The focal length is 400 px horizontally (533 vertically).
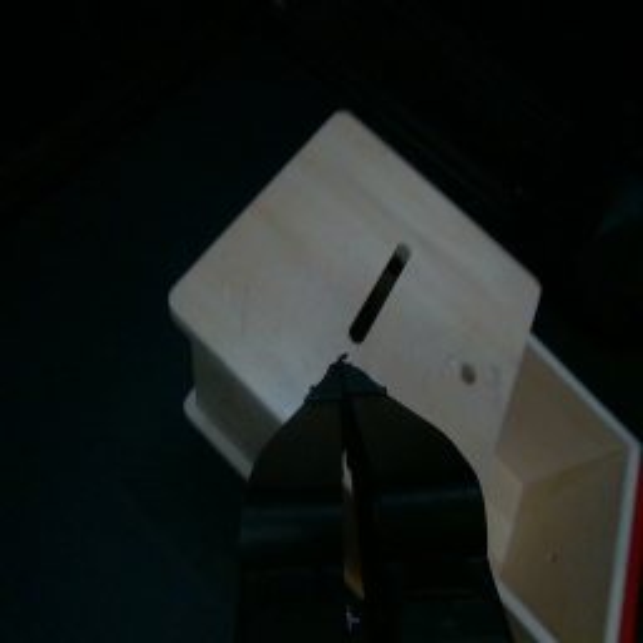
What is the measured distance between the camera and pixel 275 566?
70mm

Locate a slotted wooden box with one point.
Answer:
[365, 277]

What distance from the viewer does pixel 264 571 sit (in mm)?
70

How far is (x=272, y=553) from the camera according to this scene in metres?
0.071

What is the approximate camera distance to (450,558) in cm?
7.2

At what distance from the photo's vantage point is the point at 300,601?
7.0 centimetres
